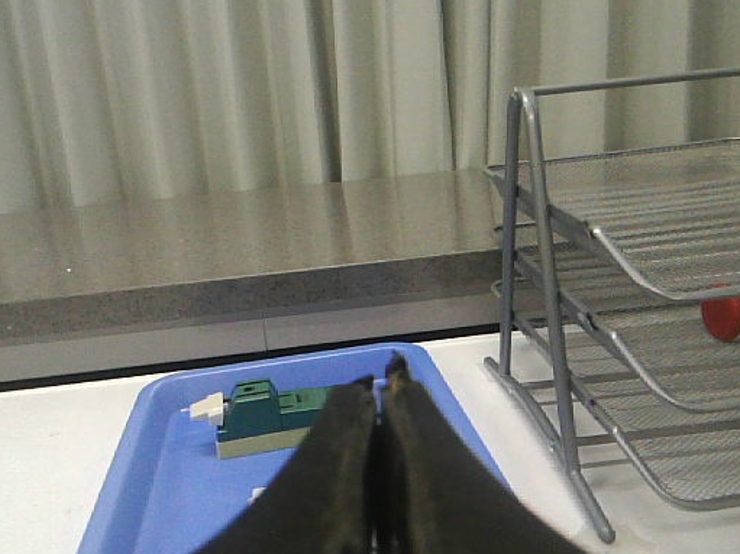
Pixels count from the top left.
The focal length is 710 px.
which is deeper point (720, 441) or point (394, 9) Point (394, 9).
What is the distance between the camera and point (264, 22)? Roughly 121.6 cm.
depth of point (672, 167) Roughly 70.0 cm.
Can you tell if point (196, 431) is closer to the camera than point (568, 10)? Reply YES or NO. YES.
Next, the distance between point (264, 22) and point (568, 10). Roughly 53.0 cm.
